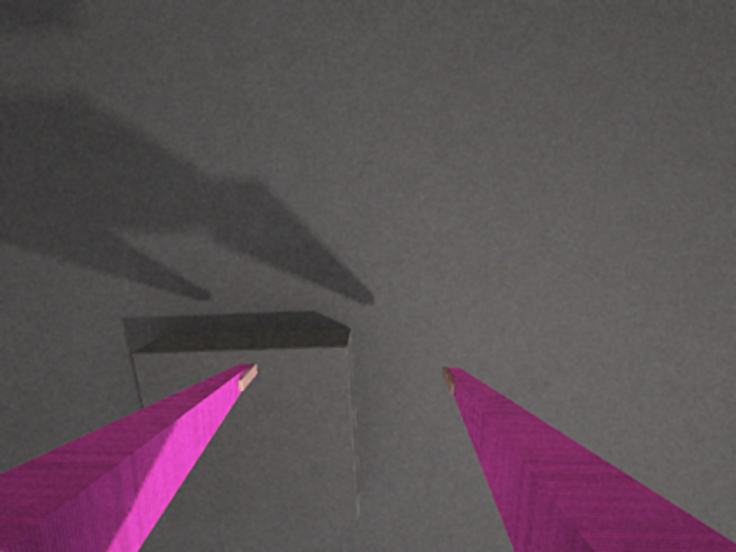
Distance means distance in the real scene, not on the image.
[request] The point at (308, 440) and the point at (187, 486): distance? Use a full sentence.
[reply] The straight-line distance between the point at (308, 440) and the point at (187, 486) is 8.1 cm.
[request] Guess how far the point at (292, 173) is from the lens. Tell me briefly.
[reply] The depth of the point at (292, 173) is 16.9 cm.
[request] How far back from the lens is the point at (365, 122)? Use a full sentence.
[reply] In camera coordinates, the point at (365, 122) has a depth of 16.3 cm.
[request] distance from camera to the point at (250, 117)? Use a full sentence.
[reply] Seen from the camera, the point at (250, 117) lies at a depth of 16.4 cm.
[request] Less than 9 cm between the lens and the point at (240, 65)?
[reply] No.
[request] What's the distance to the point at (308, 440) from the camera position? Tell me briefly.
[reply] The depth of the point at (308, 440) is 17.1 cm.
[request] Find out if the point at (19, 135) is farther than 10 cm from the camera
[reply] Yes.
